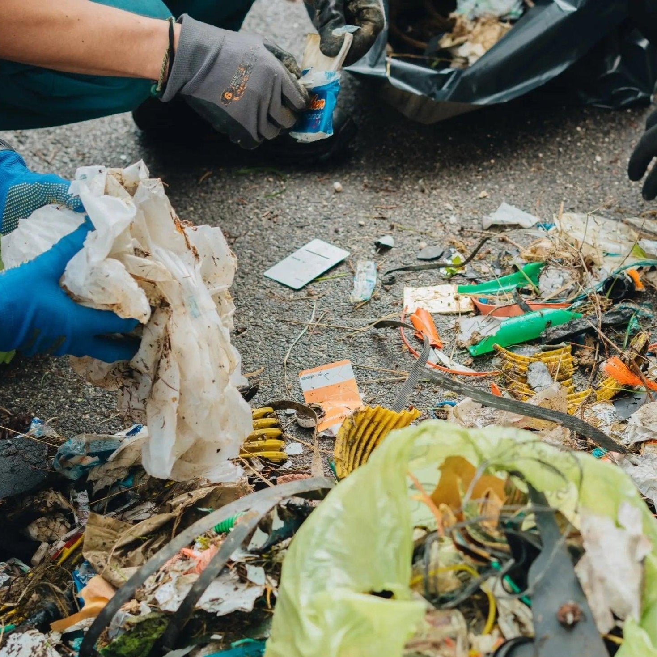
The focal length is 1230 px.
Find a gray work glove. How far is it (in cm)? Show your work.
Pixel: (235, 82)
Edges: (178, 46), (294, 117)
Size in pixels = √((294 − 178)² + (117 − 46)²) = 136 px
Actual size ≈ 15.5 cm
Distance from the camera = focal length × actual size / size in pixels = 1230 × 15.5 / 136 = 140.2 cm
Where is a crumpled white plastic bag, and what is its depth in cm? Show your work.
Pixel: (167, 312)
Edges: (89, 166), (227, 480)
Size in pixels = √((227 − 89)² + (480 − 166)²) = 343 px
Actual size ≈ 32.0 cm
Distance from the camera = focal length × actual size / size in pixels = 1230 × 32.0 / 343 = 114.8 cm
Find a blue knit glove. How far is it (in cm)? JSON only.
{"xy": [30, 314], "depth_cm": 110.9}
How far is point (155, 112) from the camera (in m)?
1.655
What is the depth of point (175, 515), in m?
1.174
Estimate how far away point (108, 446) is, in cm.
125.3
